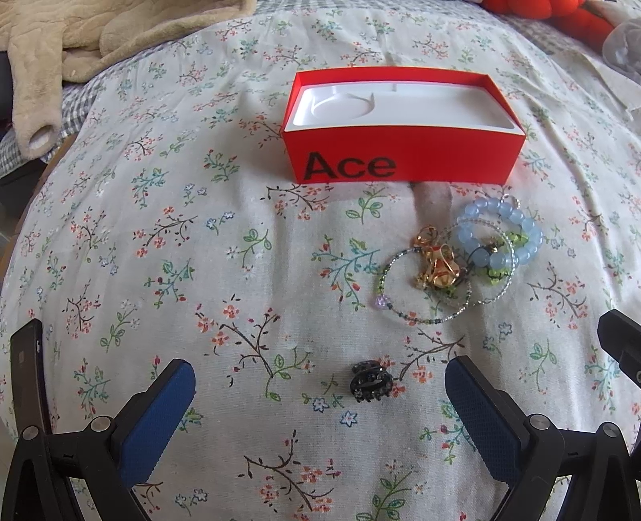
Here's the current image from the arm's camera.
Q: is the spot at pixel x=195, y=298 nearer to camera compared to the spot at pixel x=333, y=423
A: No
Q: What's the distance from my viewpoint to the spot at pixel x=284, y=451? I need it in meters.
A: 0.146 m
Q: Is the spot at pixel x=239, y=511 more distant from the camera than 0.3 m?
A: No
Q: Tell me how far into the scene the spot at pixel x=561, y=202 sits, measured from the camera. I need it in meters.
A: 0.197 m
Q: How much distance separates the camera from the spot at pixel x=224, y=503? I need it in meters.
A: 0.129 m
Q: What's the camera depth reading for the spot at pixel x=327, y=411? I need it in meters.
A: 0.156 m
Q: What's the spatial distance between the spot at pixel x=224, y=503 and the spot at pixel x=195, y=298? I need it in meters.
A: 0.140 m
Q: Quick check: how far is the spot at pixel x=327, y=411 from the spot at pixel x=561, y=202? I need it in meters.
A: 0.260 m
